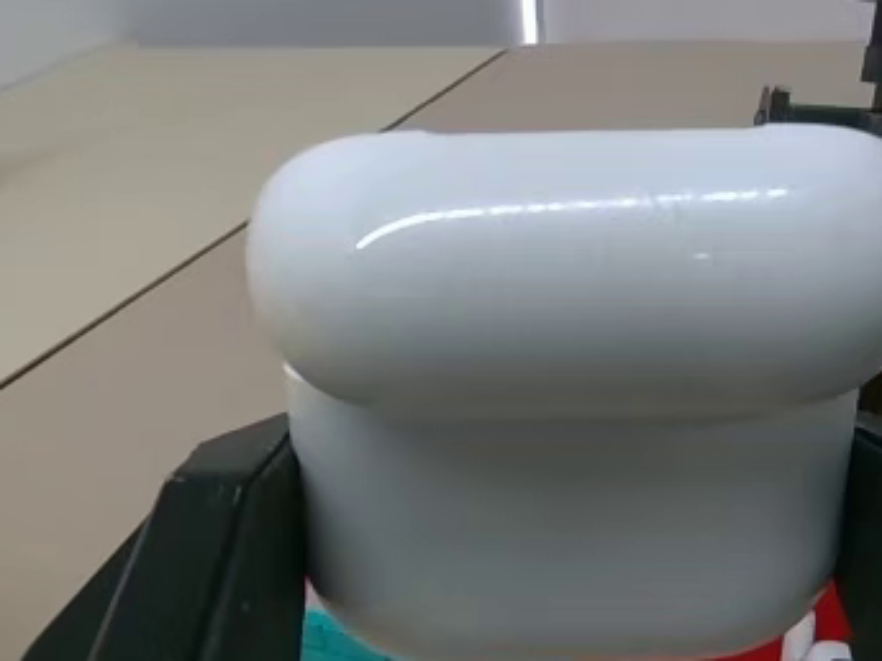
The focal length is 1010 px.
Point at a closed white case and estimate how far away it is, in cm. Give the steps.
Position in the image: (593, 393)
Endpoints: (290, 400), (856, 392)
Span in the image = sqrt((856 - 290)^2 + (400 - 392)^2) = 566 px
Real span ≈ 4.6 cm
Distance from the camera = focal length * real span / span in the image = 1010 * 4.6 / 566 = 8.2 cm
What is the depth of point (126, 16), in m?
0.885
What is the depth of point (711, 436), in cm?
8.3
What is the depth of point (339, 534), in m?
0.090
